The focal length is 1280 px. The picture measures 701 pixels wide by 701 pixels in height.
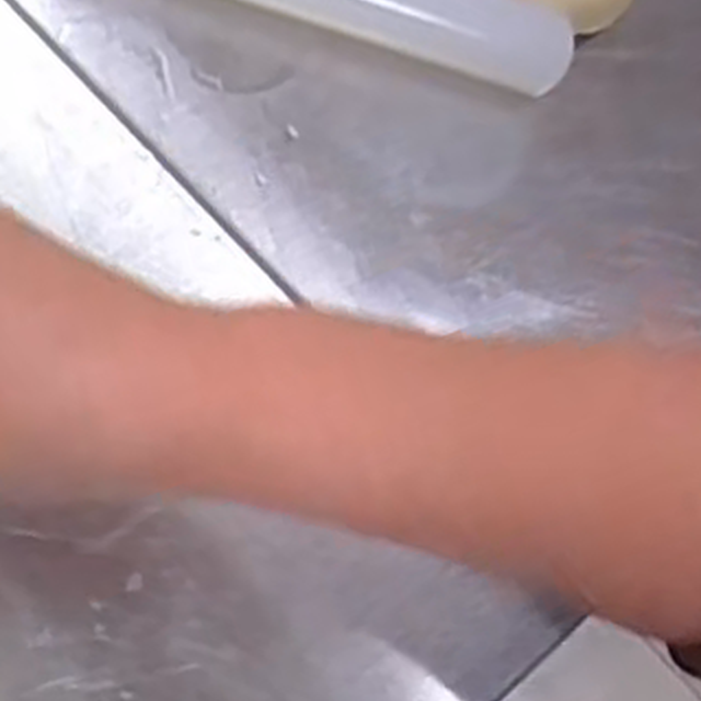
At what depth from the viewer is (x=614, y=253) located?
1.589 ft

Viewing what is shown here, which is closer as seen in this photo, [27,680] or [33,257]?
[33,257]

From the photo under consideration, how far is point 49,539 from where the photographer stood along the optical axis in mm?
418

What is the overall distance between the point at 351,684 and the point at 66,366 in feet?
0.57

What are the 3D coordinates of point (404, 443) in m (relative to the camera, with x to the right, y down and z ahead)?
(0.012, 0.022, 0.303)

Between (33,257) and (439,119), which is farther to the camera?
(439,119)

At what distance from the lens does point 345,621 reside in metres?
0.42

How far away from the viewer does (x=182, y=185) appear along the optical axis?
1.552 feet

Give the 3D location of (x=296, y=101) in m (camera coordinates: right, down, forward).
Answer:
(-0.021, -0.095, 0.492)

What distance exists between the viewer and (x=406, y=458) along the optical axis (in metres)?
0.30

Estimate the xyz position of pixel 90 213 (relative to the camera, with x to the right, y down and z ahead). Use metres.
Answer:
(-0.097, -0.051, 0.469)

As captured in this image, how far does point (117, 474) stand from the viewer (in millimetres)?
302

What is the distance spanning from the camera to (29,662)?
1.334 ft

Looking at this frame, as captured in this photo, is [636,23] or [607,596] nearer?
[607,596]

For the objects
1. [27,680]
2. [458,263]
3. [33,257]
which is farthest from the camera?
[458,263]

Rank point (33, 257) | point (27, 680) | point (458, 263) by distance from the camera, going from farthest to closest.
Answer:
1. point (458, 263)
2. point (27, 680)
3. point (33, 257)

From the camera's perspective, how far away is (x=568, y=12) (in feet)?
1.60

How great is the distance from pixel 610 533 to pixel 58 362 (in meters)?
0.13

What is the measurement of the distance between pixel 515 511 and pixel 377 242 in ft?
0.64

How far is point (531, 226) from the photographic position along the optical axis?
0.49 meters

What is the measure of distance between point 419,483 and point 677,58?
28.4 centimetres

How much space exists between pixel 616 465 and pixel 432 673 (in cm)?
14.7

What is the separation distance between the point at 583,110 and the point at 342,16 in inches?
3.93
